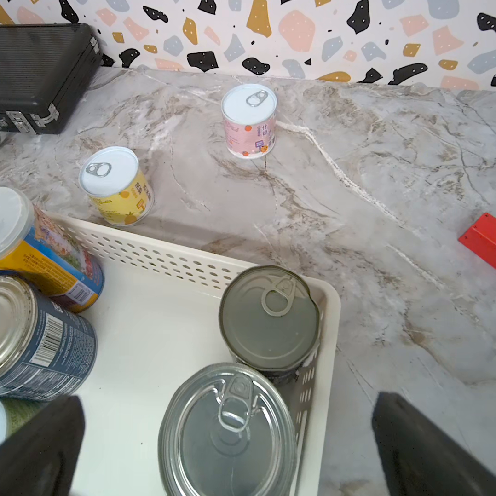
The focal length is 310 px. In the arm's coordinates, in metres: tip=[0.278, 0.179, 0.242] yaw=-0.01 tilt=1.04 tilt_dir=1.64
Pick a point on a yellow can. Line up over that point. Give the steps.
Yellow can: at (119, 187)
Going straight down, the gripper lands at: (256, 430)
Gap right in the image ≈ -0.155 m
Gap up in the image ≈ 0.230 m
Image right, in the arm's axes = (cos(yaw), sin(yaw)) = (cos(-0.01), sin(-0.01)) = (1.000, -0.010)
Image up, in the arm's axes = (-sin(yaw), cos(yaw)) = (0.010, 1.000)
Move = gap right * image right + gap up * image up = -0.155 * (1.000, -0.010) + 0.230 * (0.010, 1.000) = (-0.153, 0.232) m
Target = tip + move = (0.278, 0.179) + (-0.153, 0.232) = (0.125, 0.411) m
Distance to move = sqrt((-0.153)^2 + 0.232^2) = 0.278 m
Lined up before the move (within 0.02 m)? 0.278 >= 0.02, so no
